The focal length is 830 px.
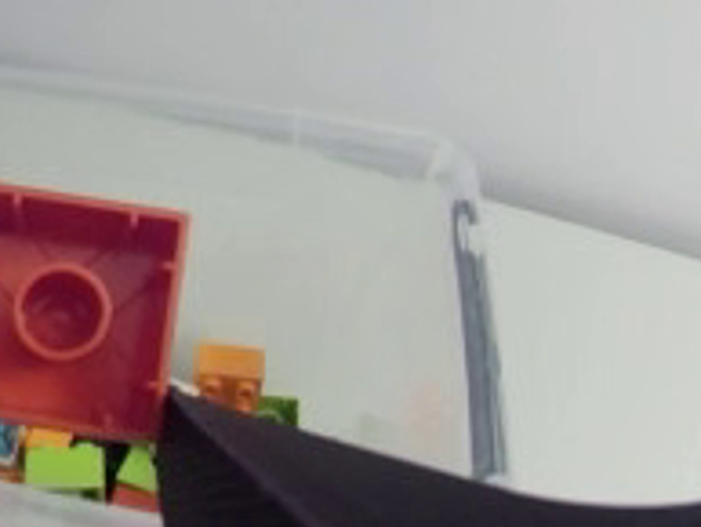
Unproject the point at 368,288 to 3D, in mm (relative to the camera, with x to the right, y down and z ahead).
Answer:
(8, 11, 367)

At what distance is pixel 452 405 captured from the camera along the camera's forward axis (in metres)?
0.278

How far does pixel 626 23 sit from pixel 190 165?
33.5cm

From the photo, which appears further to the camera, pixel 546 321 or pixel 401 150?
pixel 546 321

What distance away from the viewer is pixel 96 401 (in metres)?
0.105

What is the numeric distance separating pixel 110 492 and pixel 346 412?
11.8 cm

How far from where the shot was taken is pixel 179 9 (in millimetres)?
544

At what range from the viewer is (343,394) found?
40.2 centimetres

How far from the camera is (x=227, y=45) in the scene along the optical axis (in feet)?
1.837

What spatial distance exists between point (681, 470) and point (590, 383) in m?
0.082

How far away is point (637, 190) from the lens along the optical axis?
1.975 feet

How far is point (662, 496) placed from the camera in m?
0.454

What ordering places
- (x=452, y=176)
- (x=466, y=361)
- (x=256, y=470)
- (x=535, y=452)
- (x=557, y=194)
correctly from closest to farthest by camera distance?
1. (x=256, y=470)
2. (x=466, y=361)
3. (x=452, y=176)
4. (x=535, y=452)
5. (x=557, y=194)

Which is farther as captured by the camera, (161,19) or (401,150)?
(161,19)

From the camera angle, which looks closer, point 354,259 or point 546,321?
point 354,259

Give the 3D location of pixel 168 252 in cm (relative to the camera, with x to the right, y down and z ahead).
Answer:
(-2.5, -0.1, 11.1)

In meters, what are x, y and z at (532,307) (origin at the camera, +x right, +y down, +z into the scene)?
(0.121, 0.029, 0.537)

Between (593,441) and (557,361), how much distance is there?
2.33 inches

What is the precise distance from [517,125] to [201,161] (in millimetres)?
315

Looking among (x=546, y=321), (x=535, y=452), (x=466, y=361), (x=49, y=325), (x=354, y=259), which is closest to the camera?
(x=49, y=325)

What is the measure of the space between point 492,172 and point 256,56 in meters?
0.193

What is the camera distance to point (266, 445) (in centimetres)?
7.9

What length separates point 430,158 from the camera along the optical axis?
32.7cm
